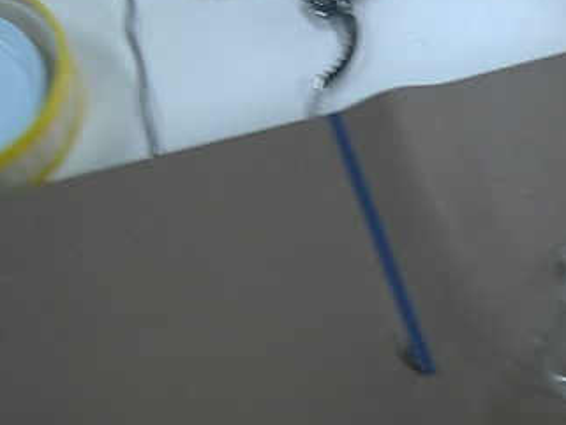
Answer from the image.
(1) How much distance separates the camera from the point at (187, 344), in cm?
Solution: The distance from the camera to the point at (187, 344) is 54.1 cm.
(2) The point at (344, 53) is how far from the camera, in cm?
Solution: Along the camera's viewing axis, the point at (344, 53) is 76.8 cm out.
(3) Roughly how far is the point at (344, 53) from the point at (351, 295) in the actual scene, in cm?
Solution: The direct distance between the point at (344, 53) and the point at (351, 295) works out to 29.2 cm.
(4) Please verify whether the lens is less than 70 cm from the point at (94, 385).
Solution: yes
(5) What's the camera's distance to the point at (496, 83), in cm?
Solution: In camera coordinates, the point at (496, 83) has a depth of 64.2 cm.
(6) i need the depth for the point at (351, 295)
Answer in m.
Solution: The distance from the camera to the point at (351, 295) is 0.558 m.
